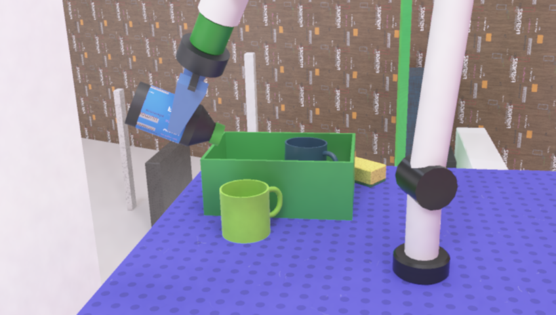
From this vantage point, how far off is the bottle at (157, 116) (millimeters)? 766 mm
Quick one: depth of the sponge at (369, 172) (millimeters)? 1314 mm
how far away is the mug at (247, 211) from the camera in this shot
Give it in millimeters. 1061 mm
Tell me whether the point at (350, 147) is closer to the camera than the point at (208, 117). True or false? False
